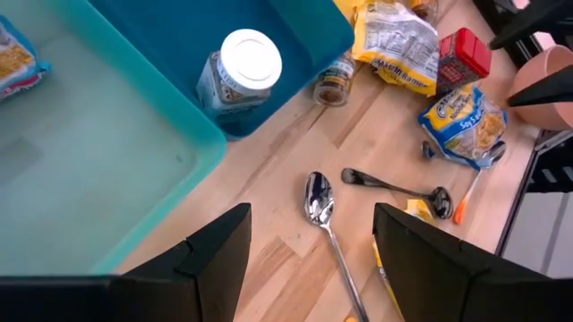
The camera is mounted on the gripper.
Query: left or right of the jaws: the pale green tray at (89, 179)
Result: Left.
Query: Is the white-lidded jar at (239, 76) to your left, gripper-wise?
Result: Yes.
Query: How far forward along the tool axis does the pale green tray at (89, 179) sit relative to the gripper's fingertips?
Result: ~12.7 centimetres.
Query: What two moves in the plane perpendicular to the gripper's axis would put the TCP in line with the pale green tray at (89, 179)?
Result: 17.9 centimetres to the left; 4.0 centimetres down.
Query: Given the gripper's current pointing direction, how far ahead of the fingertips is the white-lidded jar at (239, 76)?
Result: ~10.9 centimetres.
